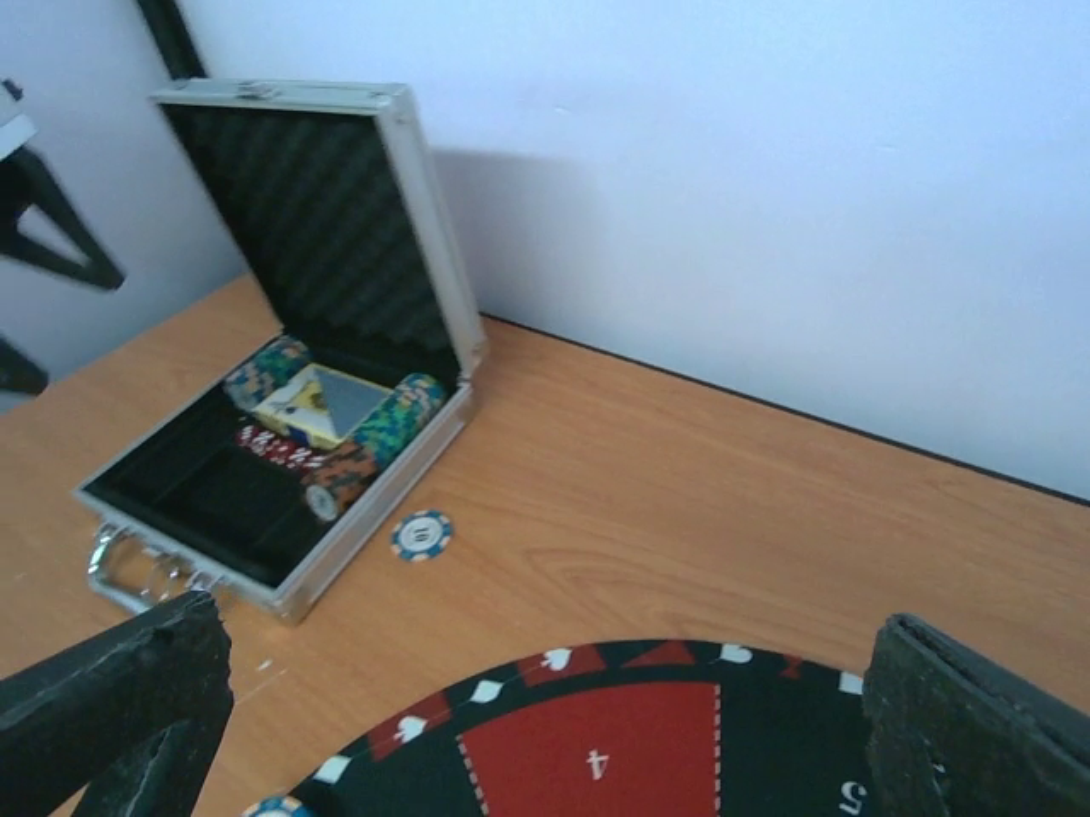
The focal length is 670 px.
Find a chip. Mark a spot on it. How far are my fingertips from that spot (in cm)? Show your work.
Where the fingertips would meet: at (554, 632), depth: about 9.6 cm
Chip: at (421, 535), depth: about 43.8 cm
Ahead = object depth - fingertip depth = 43.8 - 9.6 = 34.2 cm
Right of the fingertips: about -8.2 cm
Down from the fingertips: about 5.3 cm
Straight-line distance = sqrt(ahead^2 + right^2 + down^2) = sqrt(34.2^2 + (-8.2)^2 + 5.3^2) = 35.6 cm
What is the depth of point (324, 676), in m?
0.371
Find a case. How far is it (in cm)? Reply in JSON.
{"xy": [315, 171], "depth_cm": 43.5}
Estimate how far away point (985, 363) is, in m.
0.403
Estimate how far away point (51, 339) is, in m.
0.674
